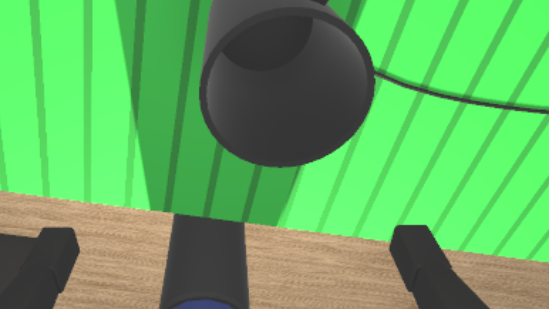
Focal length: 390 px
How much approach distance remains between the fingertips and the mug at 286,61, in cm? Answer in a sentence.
The forward offset of the mug at 286,61 from the gripper's fingertips along the gripper's pointing direction is 16.1 centimetres.
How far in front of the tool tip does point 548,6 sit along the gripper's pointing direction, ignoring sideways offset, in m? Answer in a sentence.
Depth-wise, along the approach, point 548,6 lies in front of the fingers by 0.167 metres.
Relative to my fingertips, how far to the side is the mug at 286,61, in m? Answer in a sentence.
In the left-right direction, the mug at 286,61 is displaced from the claw by 0.037 metres to the right.
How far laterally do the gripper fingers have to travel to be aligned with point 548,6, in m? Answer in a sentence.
Seen from the wrist camera, point 548,6 is offset from the fingertips by 0.200 metres to the right.
